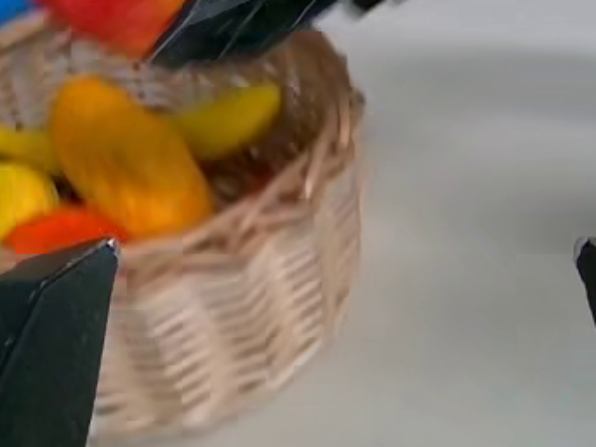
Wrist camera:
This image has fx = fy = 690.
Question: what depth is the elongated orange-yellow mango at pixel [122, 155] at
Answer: 30.8 centimeters

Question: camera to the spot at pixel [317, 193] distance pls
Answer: 24.0 centimeters

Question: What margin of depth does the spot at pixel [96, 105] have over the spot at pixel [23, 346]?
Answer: 26.0 centimeters

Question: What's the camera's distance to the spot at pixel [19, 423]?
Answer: 6.8 centimeters

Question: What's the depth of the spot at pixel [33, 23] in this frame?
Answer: 33.3 centimeters

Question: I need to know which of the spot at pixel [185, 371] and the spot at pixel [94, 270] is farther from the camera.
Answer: the spot at pixel [185, 371]

